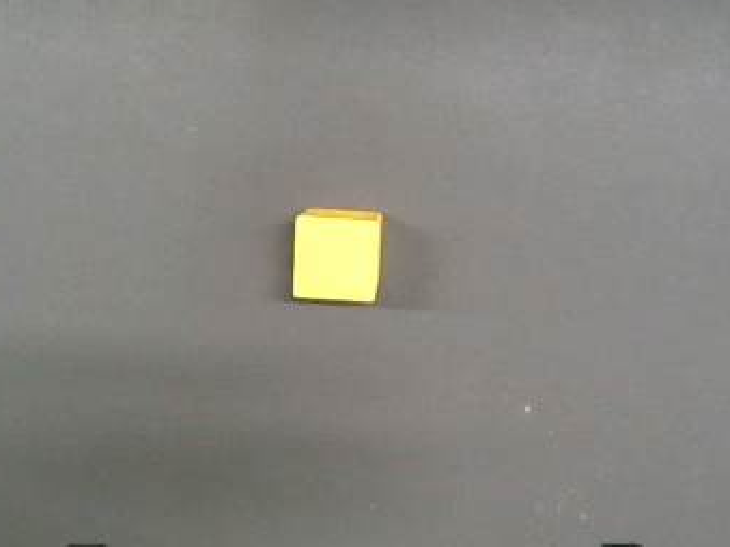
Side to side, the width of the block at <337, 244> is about 5.1 cm.
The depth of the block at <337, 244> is 49.6 cm.
